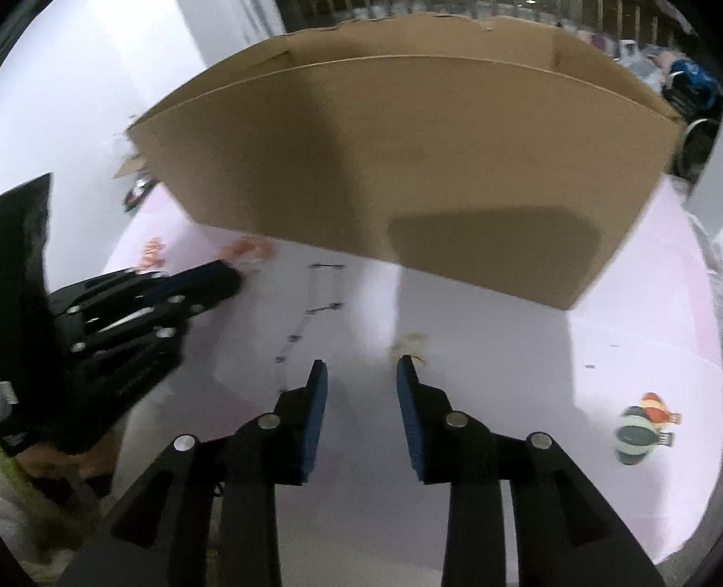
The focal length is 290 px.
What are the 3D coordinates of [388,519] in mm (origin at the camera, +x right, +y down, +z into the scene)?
(12, 97, 94)

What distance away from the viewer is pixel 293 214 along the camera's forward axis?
153mm

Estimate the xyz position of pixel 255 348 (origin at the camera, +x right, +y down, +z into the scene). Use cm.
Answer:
(-5.9, 3.1, 15.0)

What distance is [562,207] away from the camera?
0.077m

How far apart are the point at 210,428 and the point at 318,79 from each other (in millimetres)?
169

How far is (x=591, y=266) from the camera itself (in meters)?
0.090

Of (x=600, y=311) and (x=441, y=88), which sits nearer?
(x=441, y=88)

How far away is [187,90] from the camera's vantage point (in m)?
0.165

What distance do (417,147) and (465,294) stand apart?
0.082 metres

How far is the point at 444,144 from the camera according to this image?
3.11 inches

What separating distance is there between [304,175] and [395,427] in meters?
0.119

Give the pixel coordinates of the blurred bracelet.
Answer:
[246, 248]

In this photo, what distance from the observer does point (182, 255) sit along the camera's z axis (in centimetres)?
20.9

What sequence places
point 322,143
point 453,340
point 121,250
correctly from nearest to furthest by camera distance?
point 322,143, point 453,340, point 121,250

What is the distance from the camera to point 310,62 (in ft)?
0.810

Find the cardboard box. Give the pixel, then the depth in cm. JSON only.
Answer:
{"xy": [410, 153], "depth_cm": 8.8}

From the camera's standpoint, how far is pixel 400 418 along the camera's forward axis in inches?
4.61

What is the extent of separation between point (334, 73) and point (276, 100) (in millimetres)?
28
